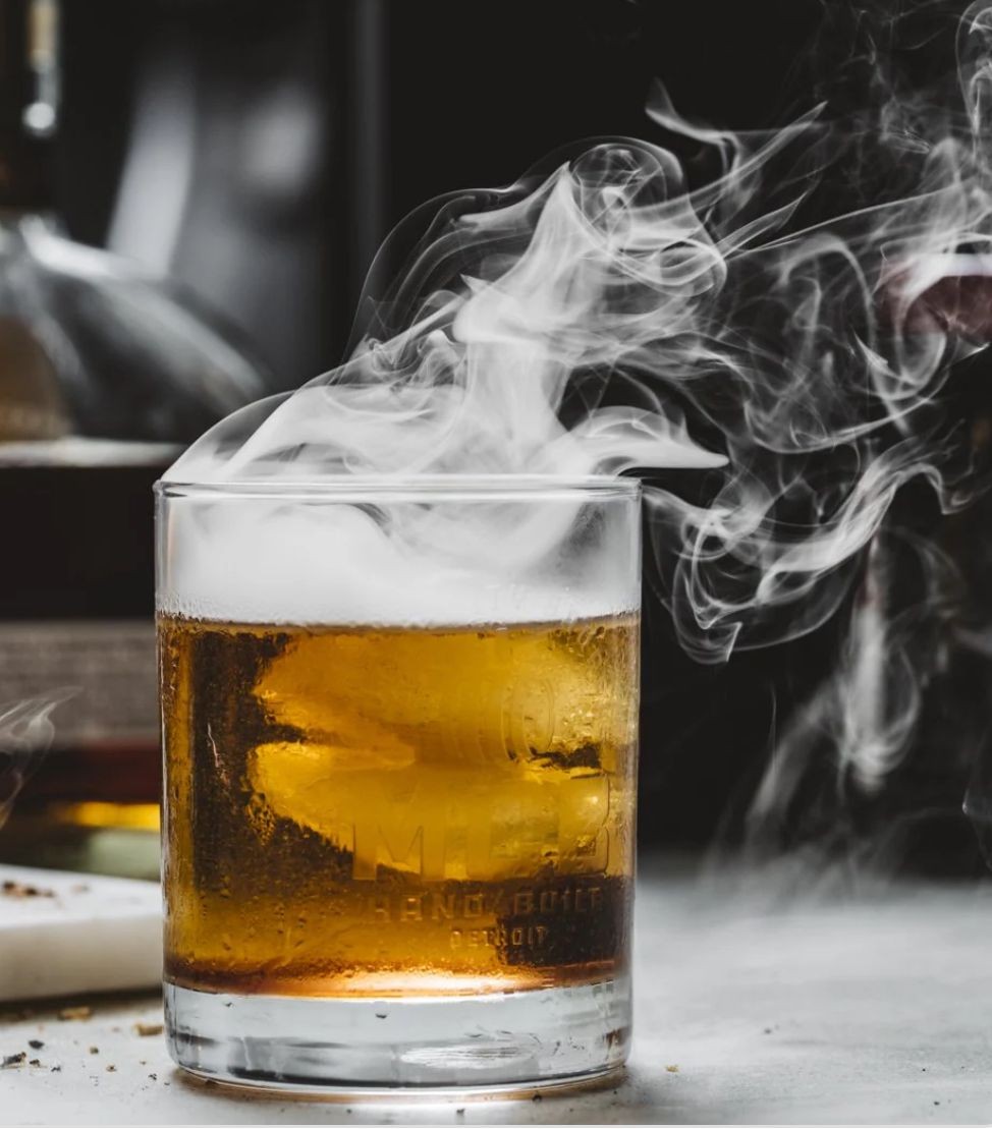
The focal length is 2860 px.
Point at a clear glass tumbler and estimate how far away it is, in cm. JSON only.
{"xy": [400, 779], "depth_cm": 48.2}
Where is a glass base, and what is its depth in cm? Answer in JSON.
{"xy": [402, 1037], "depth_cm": 48.1}
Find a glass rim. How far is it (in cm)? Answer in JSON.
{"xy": [410, 485], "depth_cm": 48.1}
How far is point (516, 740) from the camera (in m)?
0.486
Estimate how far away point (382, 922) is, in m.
0.481
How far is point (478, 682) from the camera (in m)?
0.482
